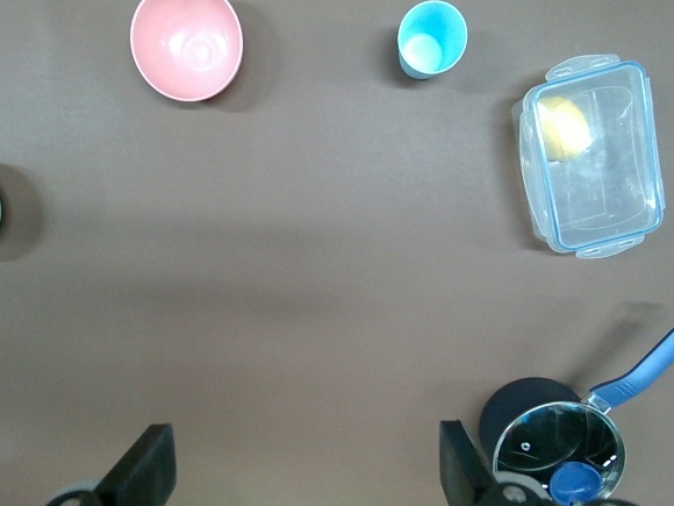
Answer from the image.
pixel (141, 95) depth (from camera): 60 centimeters.
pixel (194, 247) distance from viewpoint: 63 centimeters.
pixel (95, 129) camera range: 61 centimeters.
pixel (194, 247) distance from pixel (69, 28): 32 centimeters.
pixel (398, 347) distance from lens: 65 centimeters.
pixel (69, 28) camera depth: 59 centimeters.
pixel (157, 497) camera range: 13 centimeters.
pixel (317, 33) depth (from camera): 58 centimeters.
